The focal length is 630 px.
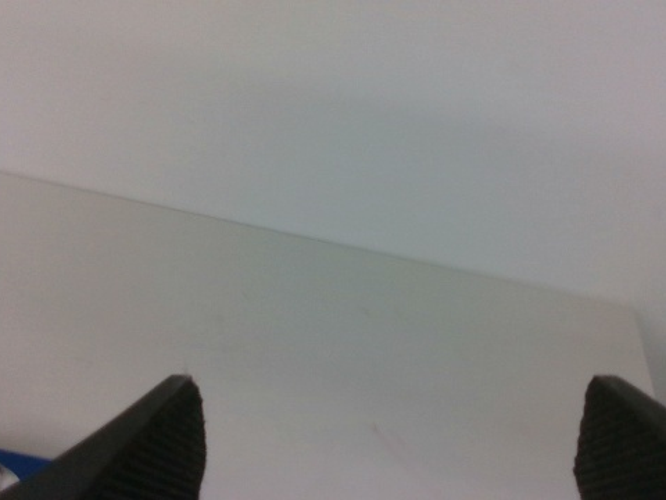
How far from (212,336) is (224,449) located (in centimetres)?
11.0

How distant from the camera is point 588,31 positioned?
1.647 feet

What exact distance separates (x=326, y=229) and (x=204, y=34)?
8.71 inches

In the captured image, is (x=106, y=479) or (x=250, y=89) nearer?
(x=106, y=479)

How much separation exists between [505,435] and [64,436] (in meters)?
0.327

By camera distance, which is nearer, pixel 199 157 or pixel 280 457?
pixel 280 457

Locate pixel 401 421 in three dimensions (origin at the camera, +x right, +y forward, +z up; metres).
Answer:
(0.054, 0.493, -0.135)

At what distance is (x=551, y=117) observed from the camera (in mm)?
548

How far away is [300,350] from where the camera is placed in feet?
1.768

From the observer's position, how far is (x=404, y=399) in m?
0.510

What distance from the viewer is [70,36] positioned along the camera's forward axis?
0.573 meters

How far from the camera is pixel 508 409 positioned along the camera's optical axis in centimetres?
51.3

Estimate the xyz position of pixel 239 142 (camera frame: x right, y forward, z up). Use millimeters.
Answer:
(-90, 610, 104)

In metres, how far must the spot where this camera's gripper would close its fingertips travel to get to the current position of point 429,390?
0.417

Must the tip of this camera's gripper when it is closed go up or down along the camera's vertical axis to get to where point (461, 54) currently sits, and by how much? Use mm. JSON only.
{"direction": "up", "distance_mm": 197}

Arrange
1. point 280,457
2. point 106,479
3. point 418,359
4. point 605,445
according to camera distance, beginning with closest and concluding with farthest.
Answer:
point 106,479 < point 605,445 < point 280,457 < point 418,359

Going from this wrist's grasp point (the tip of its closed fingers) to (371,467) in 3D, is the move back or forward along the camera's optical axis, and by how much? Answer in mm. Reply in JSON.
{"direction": "forward", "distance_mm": 341}

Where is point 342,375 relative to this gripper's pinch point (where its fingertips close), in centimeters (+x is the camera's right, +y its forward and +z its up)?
(-0.5, 40.4, -7.3)

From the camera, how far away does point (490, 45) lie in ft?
1.707

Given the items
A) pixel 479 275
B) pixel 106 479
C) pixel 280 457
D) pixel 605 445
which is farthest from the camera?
pixel 479 275

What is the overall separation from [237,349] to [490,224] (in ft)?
0.898

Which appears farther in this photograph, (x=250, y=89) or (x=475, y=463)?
(x=250, y=89)

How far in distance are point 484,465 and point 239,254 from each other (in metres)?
0.306

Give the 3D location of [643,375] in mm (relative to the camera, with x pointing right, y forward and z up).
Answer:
(282, 562, -114)

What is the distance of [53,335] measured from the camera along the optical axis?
520 millimetres

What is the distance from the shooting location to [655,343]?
669 millimetres

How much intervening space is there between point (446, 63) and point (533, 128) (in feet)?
0.326
